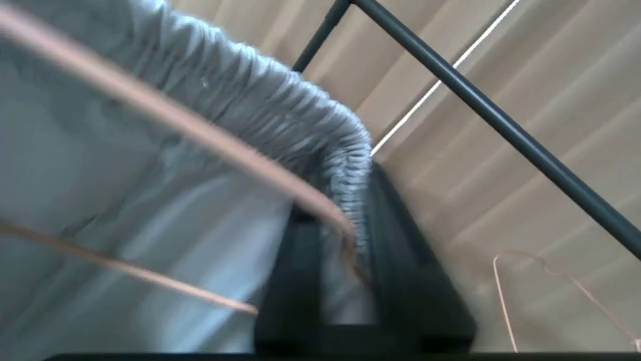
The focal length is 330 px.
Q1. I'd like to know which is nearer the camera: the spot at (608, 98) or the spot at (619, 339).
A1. That's the spot at (608, 98).

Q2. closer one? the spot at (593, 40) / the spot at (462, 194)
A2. The closer one is the spot at (593, 40).

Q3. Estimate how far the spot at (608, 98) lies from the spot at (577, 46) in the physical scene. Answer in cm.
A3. Estimated: 9.0 cm.

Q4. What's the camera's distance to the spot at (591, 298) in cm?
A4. Looks like 58.5 cm.

